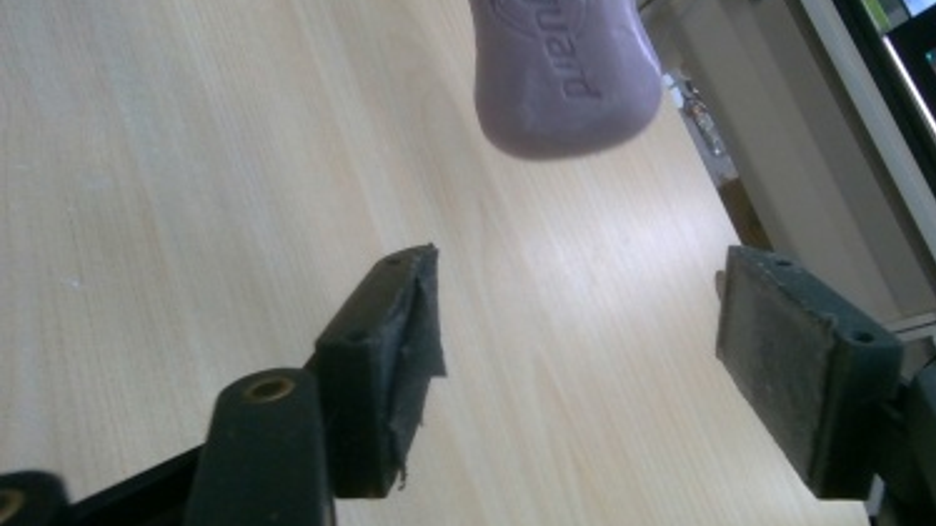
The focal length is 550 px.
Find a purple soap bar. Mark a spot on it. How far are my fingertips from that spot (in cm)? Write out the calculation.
Where the fingertips would meet: at (572, 279), depth ≈ 11.2 cm
Purple soap bar: at (569, 91), depth ≈ 13.0 cm
Ahead = object depth - fingertip depth = 13.0 - 11.2 = 1.8 cm
Right of the fingertips ≈ 0.1 cm
Down from the fingertips ≈ -4.4 cm
Total distance = √(ahead² + right² + down²) = √(1.8² + 0.1² + (-4.4)²) = 4.8 cm
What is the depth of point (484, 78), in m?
0.130
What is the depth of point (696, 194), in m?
0.516
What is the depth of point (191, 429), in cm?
16.4
